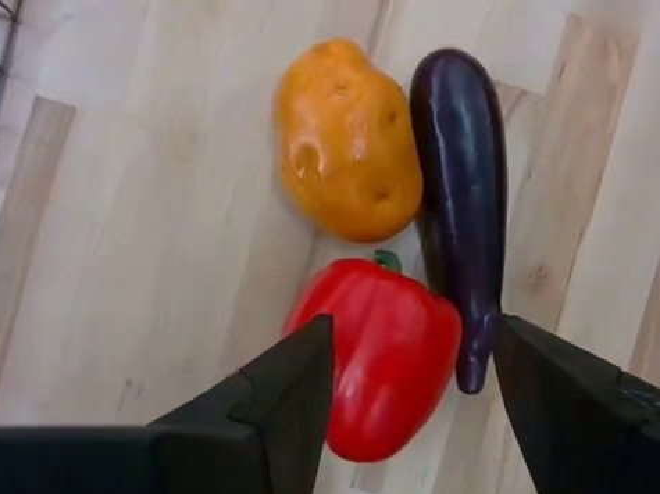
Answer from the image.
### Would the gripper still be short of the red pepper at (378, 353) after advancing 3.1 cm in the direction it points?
Yes

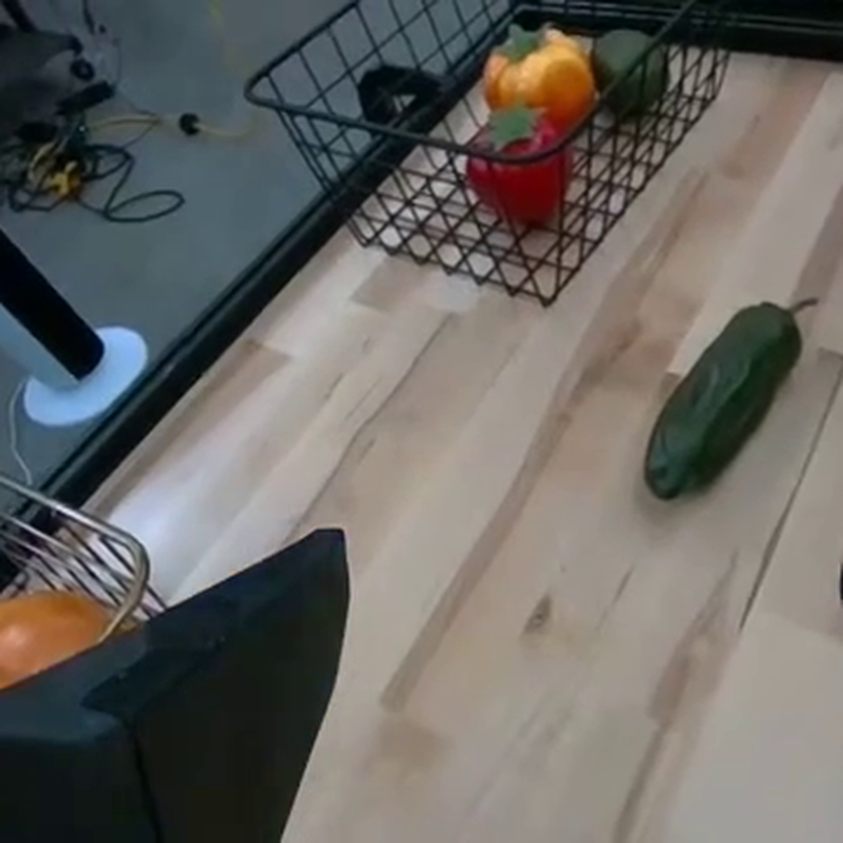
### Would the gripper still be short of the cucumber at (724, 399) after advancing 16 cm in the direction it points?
Yes

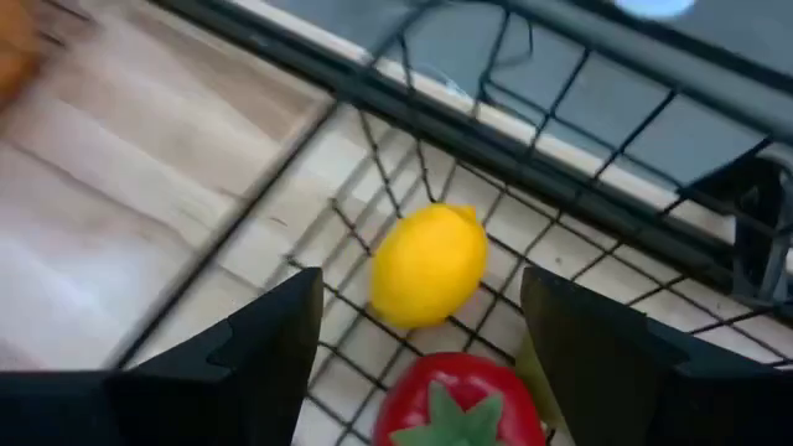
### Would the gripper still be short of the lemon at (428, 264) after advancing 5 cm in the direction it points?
Yes

